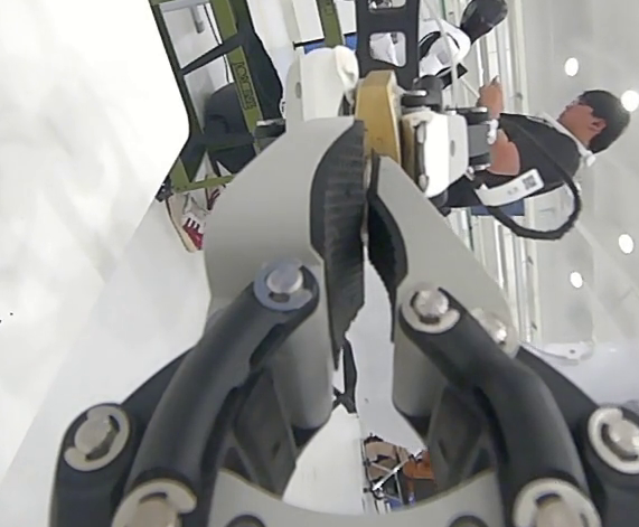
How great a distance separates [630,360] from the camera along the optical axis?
44.0cm

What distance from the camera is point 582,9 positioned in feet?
15.31

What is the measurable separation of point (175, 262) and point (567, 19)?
4.70 m

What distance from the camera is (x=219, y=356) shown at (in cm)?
8.4

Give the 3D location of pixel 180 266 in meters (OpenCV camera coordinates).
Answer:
(-0.537, 0.008, 2.175)

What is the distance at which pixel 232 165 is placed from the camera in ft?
7.00

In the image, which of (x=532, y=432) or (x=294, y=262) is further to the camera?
(x=294, y=262)

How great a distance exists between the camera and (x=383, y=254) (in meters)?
0.11

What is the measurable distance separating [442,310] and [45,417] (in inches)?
54.36

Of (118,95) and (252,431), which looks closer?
(252,431)

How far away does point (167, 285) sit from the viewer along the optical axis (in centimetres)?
202.9

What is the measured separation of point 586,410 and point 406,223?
4.6 centimetres

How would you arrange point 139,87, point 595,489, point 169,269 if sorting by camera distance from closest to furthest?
point 595,489
point 139,87
point 169,269

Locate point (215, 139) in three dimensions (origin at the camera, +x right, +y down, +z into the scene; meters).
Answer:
(-0.411, -0.485, 2.103)

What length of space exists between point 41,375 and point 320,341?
11.20 inches

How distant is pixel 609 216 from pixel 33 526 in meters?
5.21

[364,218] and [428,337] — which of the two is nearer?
[428,337]

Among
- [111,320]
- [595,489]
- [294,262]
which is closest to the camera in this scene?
[595,489]

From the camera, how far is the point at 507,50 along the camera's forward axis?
209.43 inches

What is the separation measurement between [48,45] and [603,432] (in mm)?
408

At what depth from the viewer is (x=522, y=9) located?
4934 millimetres

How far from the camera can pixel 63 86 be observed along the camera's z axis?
378mm

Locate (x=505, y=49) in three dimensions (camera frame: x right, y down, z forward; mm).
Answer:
(1992, -2274, 5329)
